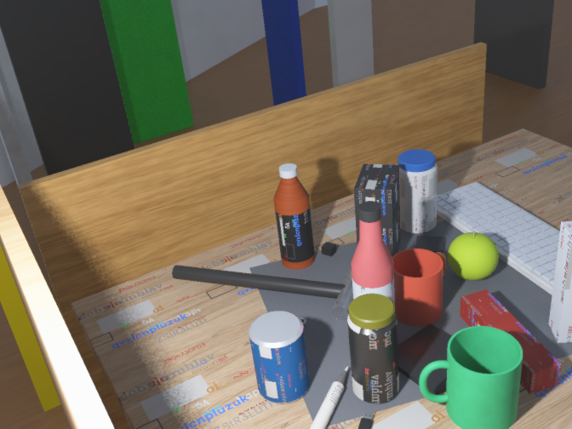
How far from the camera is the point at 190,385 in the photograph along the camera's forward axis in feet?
3.245

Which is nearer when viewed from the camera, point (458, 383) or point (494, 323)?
point (458, 383)

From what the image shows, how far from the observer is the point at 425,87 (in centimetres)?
159.5

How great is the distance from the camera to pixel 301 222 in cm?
116.4

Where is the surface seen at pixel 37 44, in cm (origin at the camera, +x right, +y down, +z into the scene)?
(-93.0, -63.5, 254.0)

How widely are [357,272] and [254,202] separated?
0.567m

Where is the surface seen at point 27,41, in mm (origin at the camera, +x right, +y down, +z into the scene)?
(-957, -642, 2519)

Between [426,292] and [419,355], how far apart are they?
0.312ft

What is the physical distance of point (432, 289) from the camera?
1.016 metres

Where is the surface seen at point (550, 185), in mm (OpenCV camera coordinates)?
(535, -59, 1372)

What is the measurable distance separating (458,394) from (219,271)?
19.30 inches

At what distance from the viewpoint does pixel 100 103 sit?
2751 millimetres

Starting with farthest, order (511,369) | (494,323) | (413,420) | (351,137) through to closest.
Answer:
(351,137)
(494,323)
(413,420)
(511,369)

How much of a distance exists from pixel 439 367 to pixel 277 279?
37.1cm

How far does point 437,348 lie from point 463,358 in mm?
85

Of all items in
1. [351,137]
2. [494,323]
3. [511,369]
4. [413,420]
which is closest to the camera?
[511,369]

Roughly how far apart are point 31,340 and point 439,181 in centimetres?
125.5

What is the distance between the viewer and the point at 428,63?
157.1 centimetres

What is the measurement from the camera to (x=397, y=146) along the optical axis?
1628 millimetres

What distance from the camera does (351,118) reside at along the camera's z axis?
152.4 centimetres

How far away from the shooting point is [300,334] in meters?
0.899

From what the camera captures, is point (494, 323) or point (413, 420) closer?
point (413, 420)

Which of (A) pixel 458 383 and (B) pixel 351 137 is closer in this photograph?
(A) pixel 458 383
